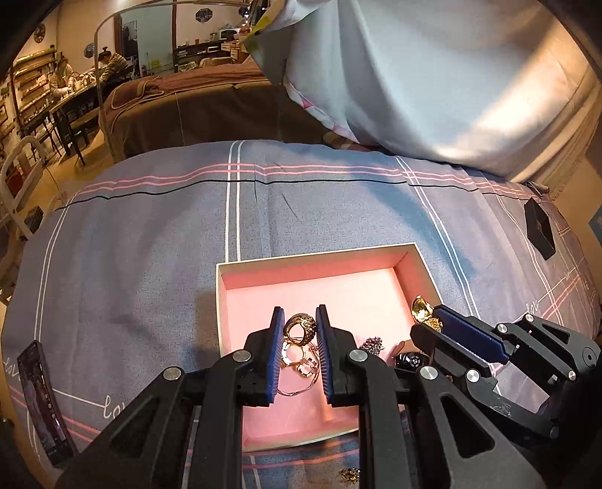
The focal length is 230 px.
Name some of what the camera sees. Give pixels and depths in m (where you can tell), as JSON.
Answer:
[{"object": "grey-blue checked sheet", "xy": [150, 240], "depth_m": 0.235}, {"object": "white pillow", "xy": [451, 75]}, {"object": "black hexagonal box", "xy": [540, 227]}, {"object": "phone-like strip", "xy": [41, 398]}]

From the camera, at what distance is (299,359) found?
7.56 inches

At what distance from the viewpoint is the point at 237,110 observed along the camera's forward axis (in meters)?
0.83

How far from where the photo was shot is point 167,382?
6.0 centimetres

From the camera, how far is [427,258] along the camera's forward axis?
10.82 inches

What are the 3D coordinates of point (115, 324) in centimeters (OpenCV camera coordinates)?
(-19.6, 7.5, 17.6)

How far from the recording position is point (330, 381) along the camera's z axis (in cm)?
7.0

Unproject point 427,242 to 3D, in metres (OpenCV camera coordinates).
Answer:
(0.178, -0.016, 0.291)

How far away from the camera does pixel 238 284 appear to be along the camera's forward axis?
215 mm

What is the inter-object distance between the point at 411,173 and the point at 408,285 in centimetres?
24.4

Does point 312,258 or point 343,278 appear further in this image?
point 343,278

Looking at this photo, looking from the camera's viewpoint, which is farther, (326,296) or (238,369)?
(326,296)

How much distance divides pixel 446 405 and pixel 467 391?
2.7 cm

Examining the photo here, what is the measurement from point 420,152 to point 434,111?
0.10m

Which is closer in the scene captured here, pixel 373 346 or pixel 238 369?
pixel 238 369

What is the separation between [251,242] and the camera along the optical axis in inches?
10.17

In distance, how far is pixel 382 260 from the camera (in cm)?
24.0

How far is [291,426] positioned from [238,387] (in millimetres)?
134
